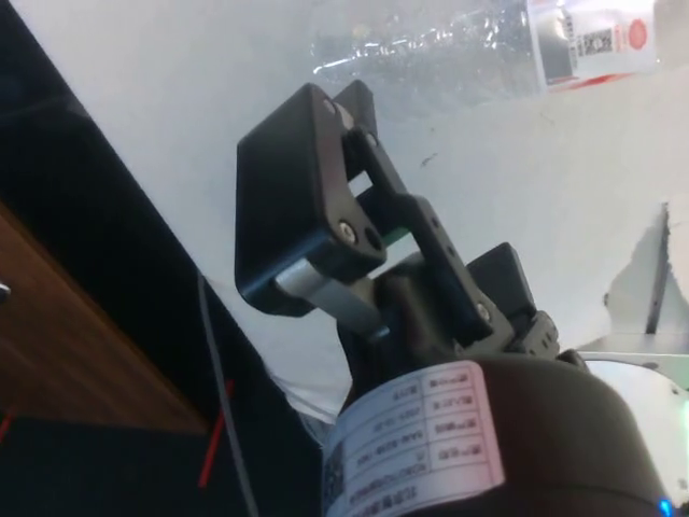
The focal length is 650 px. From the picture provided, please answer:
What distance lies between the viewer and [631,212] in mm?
438

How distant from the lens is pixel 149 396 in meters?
0.937

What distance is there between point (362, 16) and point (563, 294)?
0.278 m

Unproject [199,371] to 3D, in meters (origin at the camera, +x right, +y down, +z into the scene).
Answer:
(-0.242, 0.166, 1.080)

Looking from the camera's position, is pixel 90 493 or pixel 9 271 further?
pixel 90 493

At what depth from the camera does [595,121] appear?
1.264 feet

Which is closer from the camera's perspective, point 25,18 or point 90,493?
point 25,18

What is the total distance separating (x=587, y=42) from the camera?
0.279 meters

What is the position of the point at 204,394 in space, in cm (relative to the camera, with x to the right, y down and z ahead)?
(-22.5, 19.7, 103.7)

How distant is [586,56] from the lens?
28.5 centimetres

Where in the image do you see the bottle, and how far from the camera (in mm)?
(474, 49), 303 mm

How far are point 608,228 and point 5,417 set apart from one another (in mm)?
1052

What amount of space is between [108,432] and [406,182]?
2.680 feet

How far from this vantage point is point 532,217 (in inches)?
18.00

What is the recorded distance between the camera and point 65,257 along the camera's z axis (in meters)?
0.760

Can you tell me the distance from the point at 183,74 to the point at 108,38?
4.8cm

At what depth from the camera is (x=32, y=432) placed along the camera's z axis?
111.0 cm

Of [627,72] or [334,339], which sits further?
[334,339]
